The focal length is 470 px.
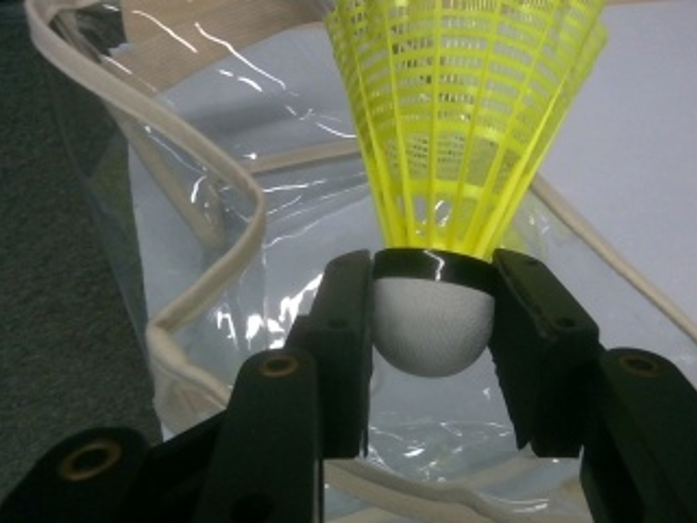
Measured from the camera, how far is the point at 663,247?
0.35m

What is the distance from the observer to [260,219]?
166 mm

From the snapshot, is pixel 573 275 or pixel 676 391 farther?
pixel 573 275

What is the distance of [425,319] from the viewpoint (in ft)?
0.31

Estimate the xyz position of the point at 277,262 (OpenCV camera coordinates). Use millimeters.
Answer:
(-47, 1, 328)

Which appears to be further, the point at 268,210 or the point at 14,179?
the point at 14,179

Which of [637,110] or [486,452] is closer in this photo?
[486,452]

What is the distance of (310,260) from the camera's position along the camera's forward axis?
330mm

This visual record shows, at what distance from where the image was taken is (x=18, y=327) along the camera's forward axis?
1.00 meters

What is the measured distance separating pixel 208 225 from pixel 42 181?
0.94 m

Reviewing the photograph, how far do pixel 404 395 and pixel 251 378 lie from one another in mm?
258

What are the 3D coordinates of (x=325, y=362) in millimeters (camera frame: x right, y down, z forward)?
(-4, 17, 78)

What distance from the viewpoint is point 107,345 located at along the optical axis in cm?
99.7

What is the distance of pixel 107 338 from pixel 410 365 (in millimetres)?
1042

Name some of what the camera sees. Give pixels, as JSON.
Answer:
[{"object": "shuttlecock", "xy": [467, 131]}]

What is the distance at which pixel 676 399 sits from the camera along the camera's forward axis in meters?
0.06

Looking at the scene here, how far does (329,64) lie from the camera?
362 millimetres

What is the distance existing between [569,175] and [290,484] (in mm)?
370
